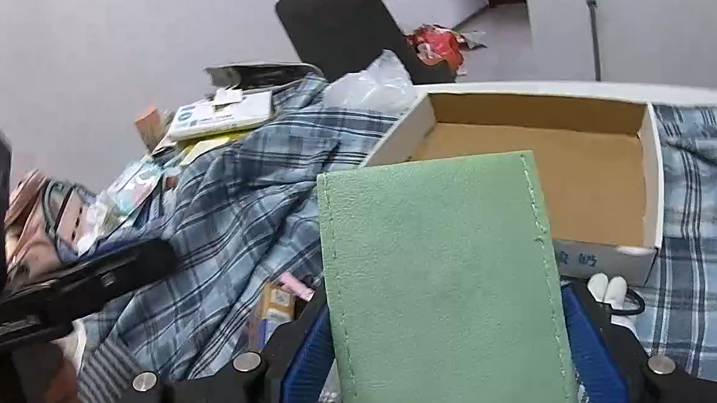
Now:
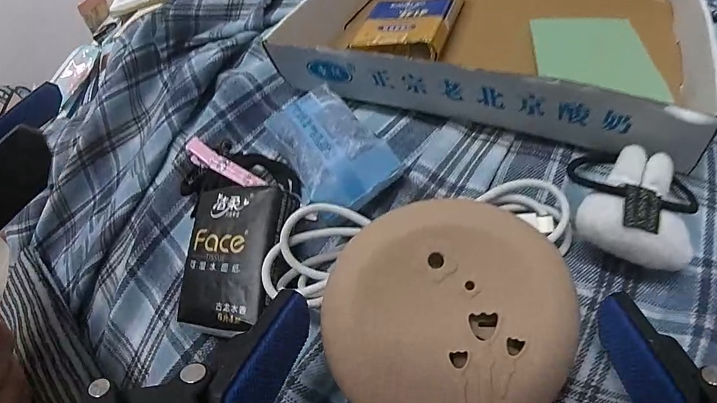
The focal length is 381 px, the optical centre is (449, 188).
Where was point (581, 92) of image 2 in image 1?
[562, 244]
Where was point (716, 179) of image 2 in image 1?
[666, 285]
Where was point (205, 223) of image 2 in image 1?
hidden
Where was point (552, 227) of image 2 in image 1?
hidden
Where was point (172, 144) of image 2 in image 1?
[253, 271]
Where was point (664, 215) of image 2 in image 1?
[614, 318]
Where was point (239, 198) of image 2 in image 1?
hidden
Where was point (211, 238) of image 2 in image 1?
hidden
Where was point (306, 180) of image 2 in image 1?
hidden
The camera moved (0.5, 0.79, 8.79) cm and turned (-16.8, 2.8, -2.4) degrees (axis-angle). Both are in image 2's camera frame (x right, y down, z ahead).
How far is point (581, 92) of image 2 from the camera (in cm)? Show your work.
Same point in image 1: (562, 244)
Lens distortion: too large to triangulate
Estimated depth ≈ 14.2 cm
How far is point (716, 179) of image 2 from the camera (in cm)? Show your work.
Same point in image 1: (666, 285)
Lens distortion: too large to triangulate
Estimated depth ≈ 15.2 cm
